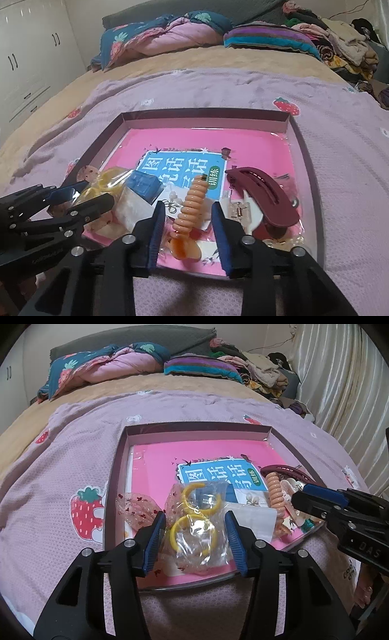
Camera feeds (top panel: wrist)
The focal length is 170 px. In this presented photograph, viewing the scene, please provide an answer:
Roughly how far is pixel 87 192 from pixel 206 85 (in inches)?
14.22

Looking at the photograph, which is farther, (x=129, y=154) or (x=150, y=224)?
(x=129, y=154)

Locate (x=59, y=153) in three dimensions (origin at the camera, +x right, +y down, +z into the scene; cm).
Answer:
(-29.4, -1.4, 29.7)

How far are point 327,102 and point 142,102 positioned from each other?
0.450 metres

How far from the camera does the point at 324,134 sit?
0.228 m

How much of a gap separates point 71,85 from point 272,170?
147.8 centimetres

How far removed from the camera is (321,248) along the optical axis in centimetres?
9.9

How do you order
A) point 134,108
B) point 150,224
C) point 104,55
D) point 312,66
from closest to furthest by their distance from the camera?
point 150,224 → point 134,108 → point 312,66 → point 104,55

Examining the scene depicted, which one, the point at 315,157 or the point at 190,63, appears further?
the point at 190,63

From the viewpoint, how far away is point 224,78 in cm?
44.0

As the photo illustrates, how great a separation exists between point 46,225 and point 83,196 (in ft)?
0.253

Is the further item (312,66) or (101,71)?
(101,71)

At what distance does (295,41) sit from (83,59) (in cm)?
278.4

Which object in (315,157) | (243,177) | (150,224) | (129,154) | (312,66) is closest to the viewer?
(150,224)

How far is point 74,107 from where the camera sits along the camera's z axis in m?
0.563

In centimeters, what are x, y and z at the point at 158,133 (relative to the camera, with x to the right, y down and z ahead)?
(-6.2, -4.4, 29.7)

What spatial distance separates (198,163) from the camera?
0.744ft

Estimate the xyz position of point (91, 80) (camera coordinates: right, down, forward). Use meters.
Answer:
(-0.671, -0.521, 0.914)

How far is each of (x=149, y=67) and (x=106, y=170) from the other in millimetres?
751

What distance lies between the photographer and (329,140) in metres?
0.219

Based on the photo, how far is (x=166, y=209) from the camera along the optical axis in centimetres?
17.3

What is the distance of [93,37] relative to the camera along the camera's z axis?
1.720 metres

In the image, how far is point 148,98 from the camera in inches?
15.76
